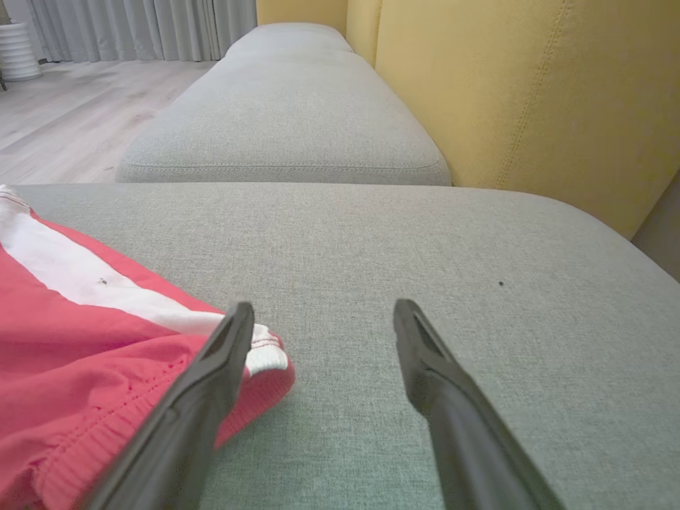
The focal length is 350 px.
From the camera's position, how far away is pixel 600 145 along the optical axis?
512 mm

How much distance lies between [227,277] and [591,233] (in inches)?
14.14

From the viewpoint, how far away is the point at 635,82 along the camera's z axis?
0.466 meters

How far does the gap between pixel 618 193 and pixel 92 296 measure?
69.1cm

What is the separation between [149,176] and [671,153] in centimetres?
77.4

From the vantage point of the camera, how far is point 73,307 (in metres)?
0.179

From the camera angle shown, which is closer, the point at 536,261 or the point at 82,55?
the point at 536,261

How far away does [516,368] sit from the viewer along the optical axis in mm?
205

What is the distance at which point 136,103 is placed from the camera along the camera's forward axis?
205.2 cm

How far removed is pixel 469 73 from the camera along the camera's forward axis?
0.616 meters

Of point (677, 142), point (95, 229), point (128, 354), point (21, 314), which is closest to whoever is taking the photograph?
point (128, 354)

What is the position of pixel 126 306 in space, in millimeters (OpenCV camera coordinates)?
(-116, 28, 179)

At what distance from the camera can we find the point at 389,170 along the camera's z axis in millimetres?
561

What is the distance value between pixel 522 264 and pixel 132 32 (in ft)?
13.155

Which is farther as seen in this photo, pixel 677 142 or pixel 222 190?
pixel 677 142

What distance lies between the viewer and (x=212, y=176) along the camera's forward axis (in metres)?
0.532

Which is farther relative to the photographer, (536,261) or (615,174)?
(615,174)

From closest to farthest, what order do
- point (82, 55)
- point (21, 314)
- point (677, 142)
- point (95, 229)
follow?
point (21, 314) → point (95, 229) → point (677, 142) → point (82, 55)

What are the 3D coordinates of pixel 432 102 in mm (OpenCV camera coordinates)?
(194, -321, 772)

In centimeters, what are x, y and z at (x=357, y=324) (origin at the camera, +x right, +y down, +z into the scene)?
(1.1, 4.4, 21.9)

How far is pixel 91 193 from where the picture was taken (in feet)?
1.148

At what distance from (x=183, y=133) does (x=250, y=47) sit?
3.357 ft

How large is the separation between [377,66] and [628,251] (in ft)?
4.100
